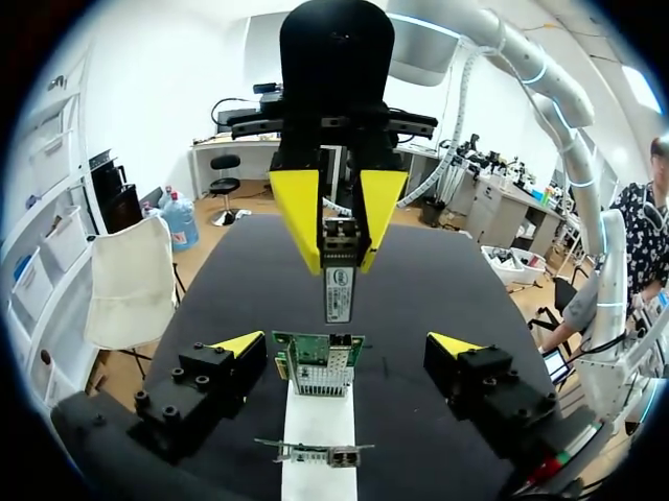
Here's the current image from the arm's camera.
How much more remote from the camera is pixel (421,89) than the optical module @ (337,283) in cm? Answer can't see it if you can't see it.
Just about 194.9 centimeters.
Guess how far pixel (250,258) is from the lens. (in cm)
42.6 centimeters, roughly.
